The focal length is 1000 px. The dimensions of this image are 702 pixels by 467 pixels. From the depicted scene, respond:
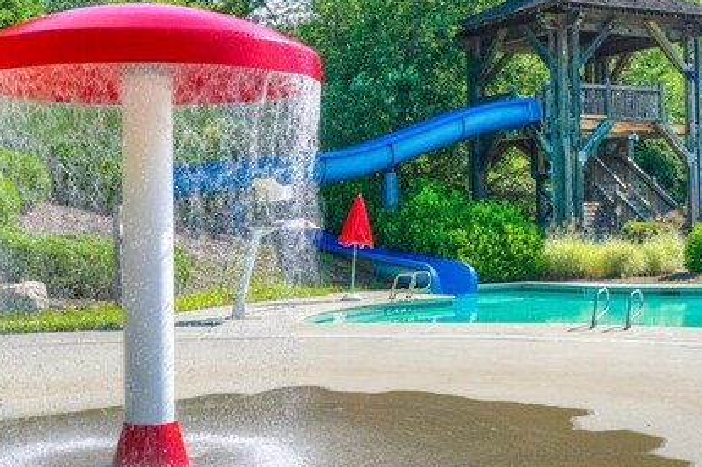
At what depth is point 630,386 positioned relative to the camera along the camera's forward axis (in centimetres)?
928

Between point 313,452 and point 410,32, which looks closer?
point 313,452

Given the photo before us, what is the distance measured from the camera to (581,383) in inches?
376

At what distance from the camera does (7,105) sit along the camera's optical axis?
7.32 metres

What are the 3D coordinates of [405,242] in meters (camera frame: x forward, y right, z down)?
(24.29, 1.32, 0.23)

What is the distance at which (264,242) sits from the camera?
2449 centimetres

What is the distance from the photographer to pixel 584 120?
83.6 ft

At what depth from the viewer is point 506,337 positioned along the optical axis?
1272cm

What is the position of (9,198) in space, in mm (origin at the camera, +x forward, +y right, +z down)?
(18663, -6321, -640)

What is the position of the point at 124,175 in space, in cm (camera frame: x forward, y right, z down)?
(643, -145, -37)

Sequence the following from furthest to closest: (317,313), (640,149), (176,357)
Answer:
(640,149)
(317,313)
(176,357)

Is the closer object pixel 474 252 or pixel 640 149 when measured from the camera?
pixel 474 252

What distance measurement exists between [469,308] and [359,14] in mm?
13657

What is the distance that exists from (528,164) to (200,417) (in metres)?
27.6

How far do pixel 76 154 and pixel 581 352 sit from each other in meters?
13.5

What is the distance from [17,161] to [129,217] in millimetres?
14454

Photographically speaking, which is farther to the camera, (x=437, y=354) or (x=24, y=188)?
(x=24, y=188)

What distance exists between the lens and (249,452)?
700 cm

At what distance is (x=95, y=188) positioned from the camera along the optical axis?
23.1 meters

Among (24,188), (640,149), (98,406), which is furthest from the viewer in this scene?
(640,149)

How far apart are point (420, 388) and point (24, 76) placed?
483cm

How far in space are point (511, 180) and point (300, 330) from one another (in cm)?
2136

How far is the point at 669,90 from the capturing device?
115 feet
